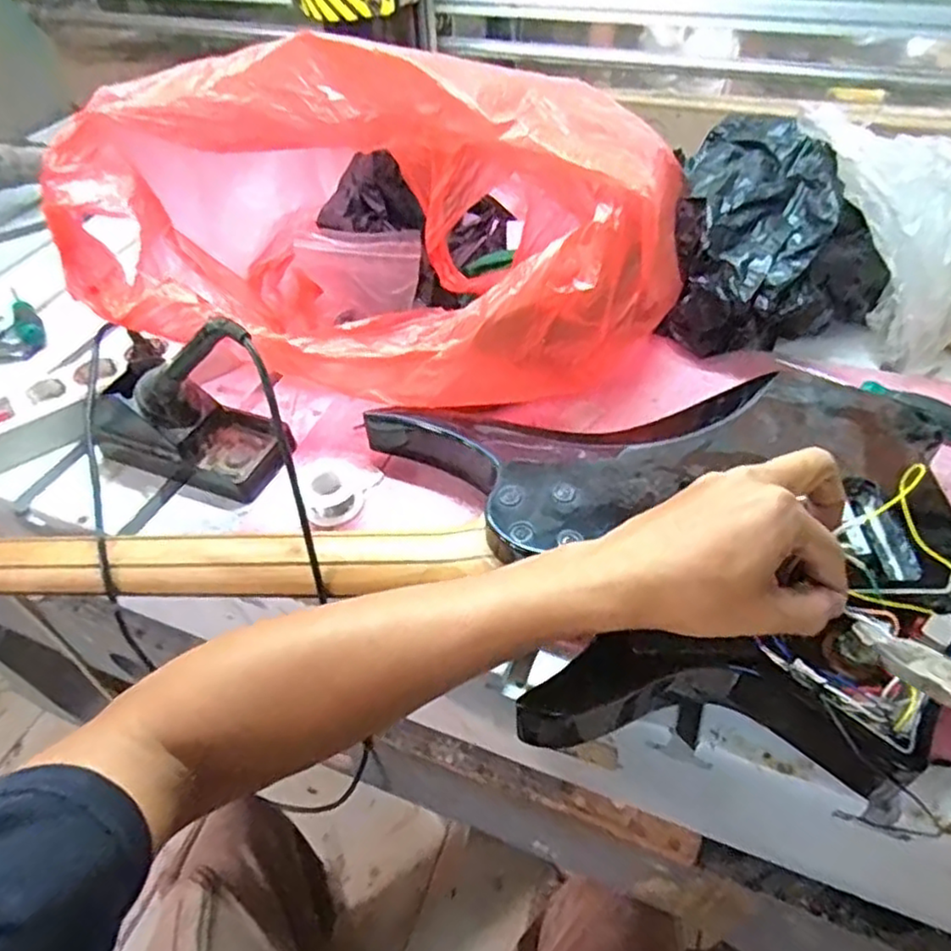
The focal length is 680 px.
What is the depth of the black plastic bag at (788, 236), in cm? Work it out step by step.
Edges: (770, 116), (770, 350)
True size ≈ 20.4 cm
Apparent size = 350 - 116 = 234 px
Depth = focal length · true size / apparent size = 680 · 20.4 / 234 = 59.3 cm
